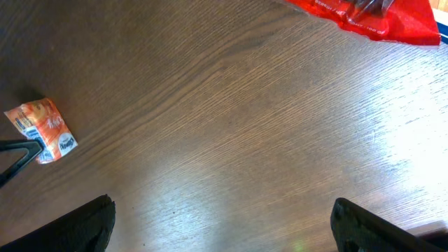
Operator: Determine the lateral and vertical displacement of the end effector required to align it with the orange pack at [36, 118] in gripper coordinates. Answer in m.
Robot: Move 0.227 metres to the left and 0.035 metres down.
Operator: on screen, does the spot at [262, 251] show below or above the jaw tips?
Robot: In the photo, the spot at [262, 251] is below the jaw tips.
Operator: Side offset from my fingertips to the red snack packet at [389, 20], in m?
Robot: 0.103 metres to the right, more or less.
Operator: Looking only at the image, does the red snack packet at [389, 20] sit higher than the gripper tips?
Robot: Yes.
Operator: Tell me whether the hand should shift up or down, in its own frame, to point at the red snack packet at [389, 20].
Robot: It's up in the gripper's frame.
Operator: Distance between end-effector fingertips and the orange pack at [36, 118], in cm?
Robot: approx 29.2 centimetres
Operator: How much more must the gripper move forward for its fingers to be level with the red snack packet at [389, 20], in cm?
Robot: About 8.2 centimetres along the axis.
